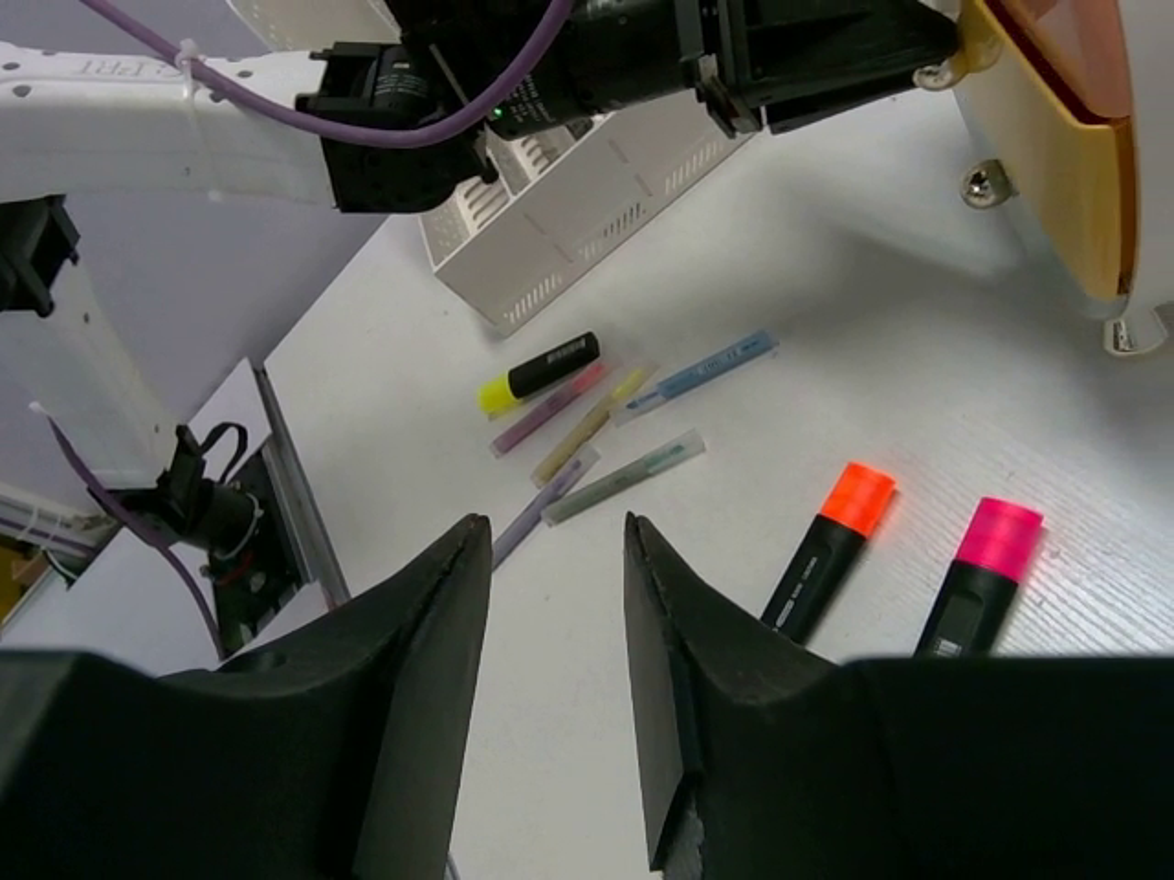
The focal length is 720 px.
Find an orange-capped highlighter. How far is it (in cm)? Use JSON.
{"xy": [853, 508], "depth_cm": 35.1}
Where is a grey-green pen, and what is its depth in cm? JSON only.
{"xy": [679, 450], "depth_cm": 44.2}
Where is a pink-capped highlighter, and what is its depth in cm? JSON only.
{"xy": [996, 550], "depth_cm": 30.5}
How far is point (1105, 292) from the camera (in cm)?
25.0
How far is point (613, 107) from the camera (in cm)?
33.6
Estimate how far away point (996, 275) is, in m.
0.378
